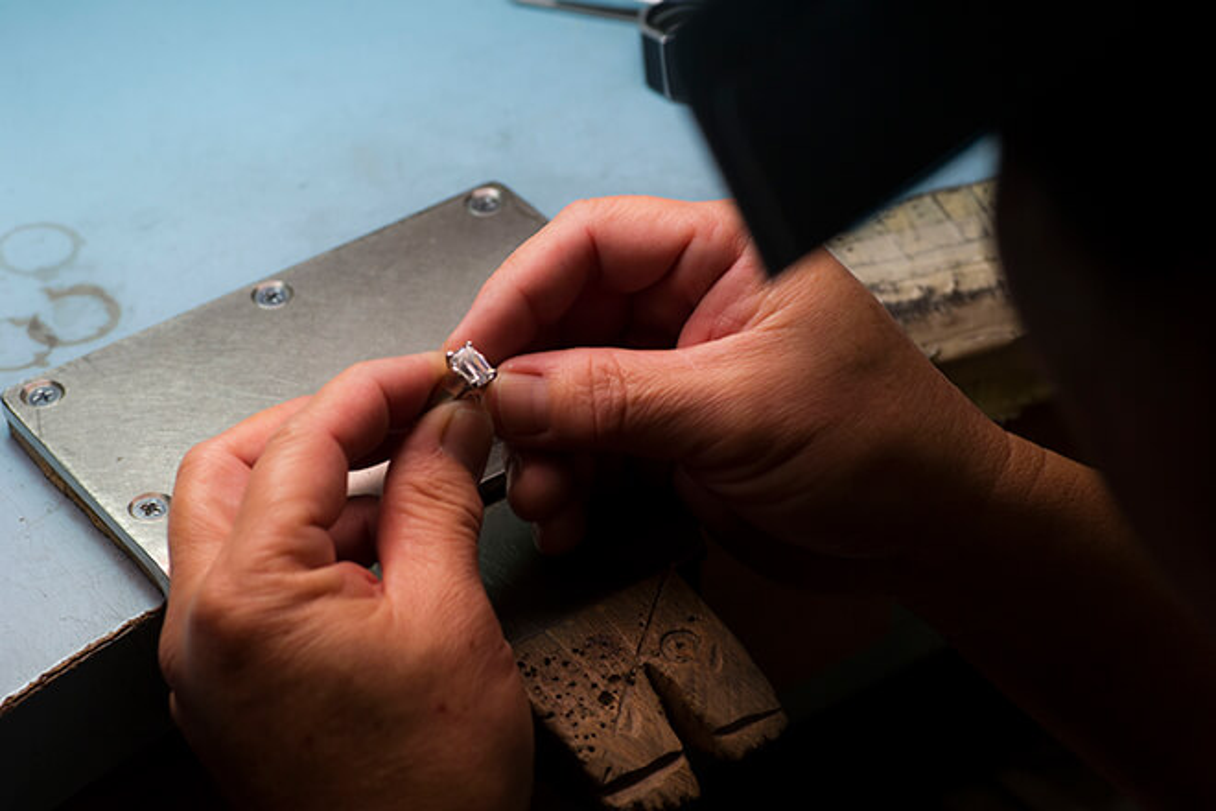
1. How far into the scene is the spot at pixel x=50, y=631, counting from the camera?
The depth is 42.3 centimetres.
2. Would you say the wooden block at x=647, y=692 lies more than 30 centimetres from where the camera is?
yes
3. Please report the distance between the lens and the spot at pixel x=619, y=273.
Its depth is about 46.9 centimetres.
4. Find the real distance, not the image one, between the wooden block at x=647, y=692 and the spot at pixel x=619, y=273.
Approximately 11.6 centimetres.
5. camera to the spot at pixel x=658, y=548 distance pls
45.8 centimetres from the camera.
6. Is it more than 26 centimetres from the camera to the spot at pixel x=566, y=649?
yes
